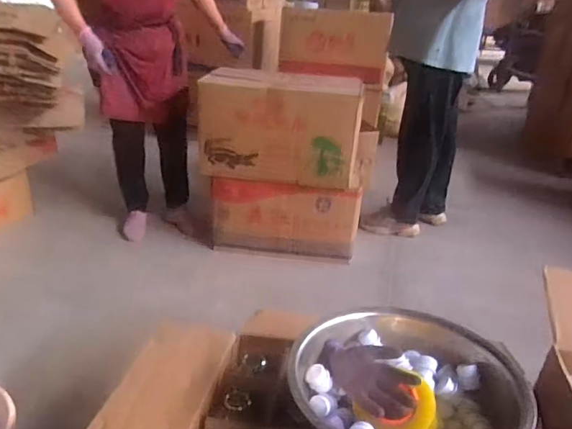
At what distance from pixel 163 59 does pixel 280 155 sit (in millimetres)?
601

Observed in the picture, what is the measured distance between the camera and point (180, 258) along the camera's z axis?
6.813ft

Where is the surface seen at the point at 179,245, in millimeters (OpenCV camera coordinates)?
(-458, 138, 2166)

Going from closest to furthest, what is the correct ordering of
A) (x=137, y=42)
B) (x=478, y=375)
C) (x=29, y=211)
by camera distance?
1. (x=478, y=375)
2. (x=137, y=42)
3. (x=29, y=211)

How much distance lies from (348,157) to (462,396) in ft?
3.872

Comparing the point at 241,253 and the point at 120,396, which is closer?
the point at 120,396

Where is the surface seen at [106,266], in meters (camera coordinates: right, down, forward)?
(-0.659, 0.194, 1.842)

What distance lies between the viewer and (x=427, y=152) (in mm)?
2321

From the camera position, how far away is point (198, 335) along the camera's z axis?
0.976 metres

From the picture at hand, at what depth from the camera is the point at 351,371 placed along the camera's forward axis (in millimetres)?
851

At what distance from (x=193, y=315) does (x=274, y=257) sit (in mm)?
447

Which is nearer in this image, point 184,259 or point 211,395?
point 211,395

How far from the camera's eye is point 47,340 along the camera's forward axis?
1577 millimetres

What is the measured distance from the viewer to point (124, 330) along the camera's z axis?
5.411ft

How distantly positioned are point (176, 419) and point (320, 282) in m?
1.302

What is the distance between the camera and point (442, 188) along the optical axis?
2588 mm

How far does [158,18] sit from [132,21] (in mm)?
111

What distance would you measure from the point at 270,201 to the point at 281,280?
0.329 metres

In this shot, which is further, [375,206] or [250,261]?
[375,206]

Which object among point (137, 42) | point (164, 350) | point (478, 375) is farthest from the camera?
point (137, 42)

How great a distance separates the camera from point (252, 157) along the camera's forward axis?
196.7 centimetres

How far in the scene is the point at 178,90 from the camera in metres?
2.173

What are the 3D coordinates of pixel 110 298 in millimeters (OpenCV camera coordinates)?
(-609, 293, 1729)
